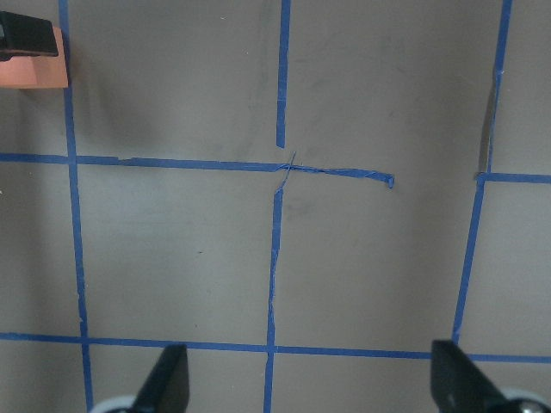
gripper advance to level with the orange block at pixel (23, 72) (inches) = 9.7
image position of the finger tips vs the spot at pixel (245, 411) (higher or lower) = higher
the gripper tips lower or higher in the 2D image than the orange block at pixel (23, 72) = lower
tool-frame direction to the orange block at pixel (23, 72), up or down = up
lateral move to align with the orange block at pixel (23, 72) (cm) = left: 26.4
